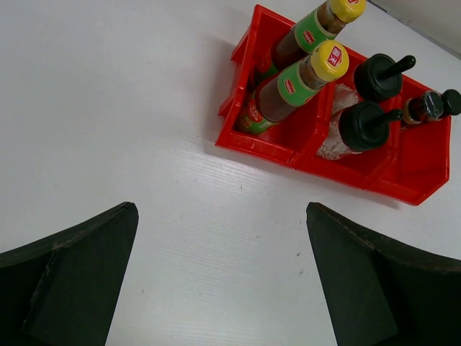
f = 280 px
Question: 0.2 m of clearance, enough for the black knobbed lid at (377, 76)?
Answer: Yes

Question: Need depth of the red tray at (407, 169) from the camera. A rough figure will do. Use a full sentence.
Answer: The range from the camera to the red tray at (407, 169) is 0.49 m.

